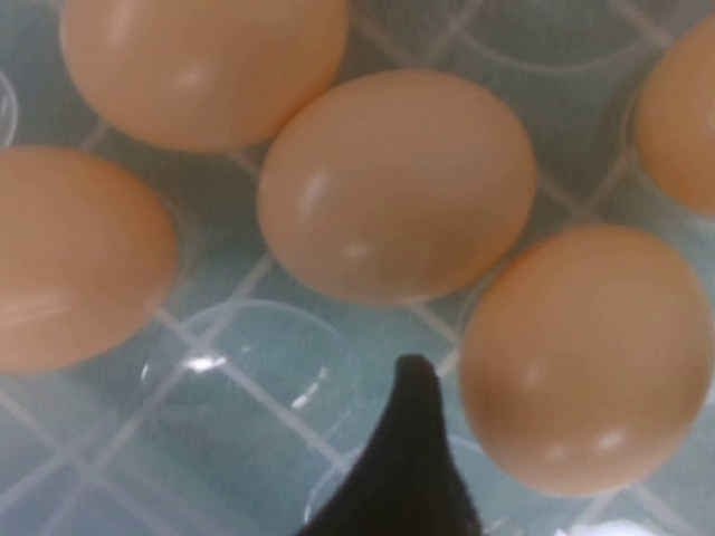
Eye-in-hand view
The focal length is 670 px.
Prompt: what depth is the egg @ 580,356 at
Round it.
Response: Somewhere near 4 in.

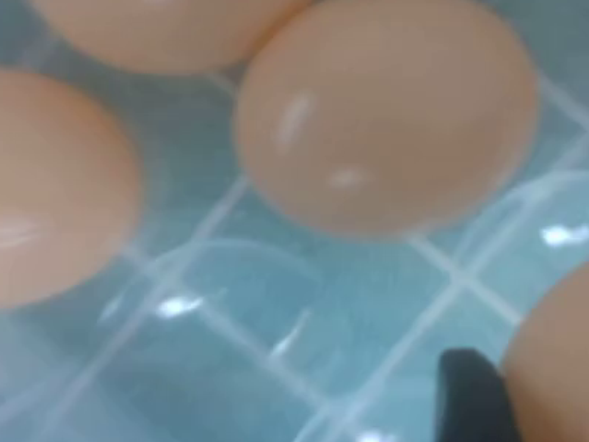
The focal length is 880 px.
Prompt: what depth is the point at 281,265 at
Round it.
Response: Somewhere near 7 in.

